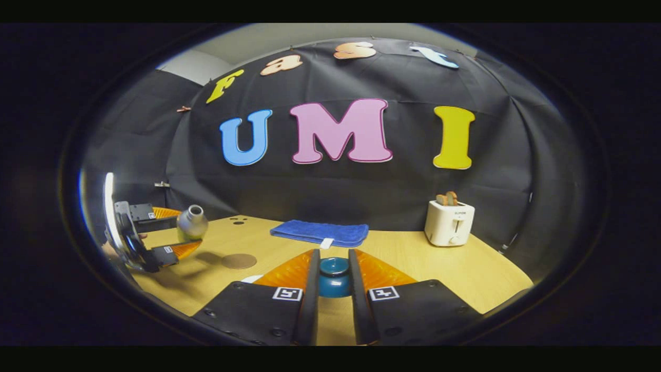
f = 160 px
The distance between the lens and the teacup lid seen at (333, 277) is 0.103 meters.
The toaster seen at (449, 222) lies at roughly 0.332 meters from the camera.
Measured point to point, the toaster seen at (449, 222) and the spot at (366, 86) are 0.548 meters apart.
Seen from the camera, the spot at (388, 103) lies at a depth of 0.424 meters.
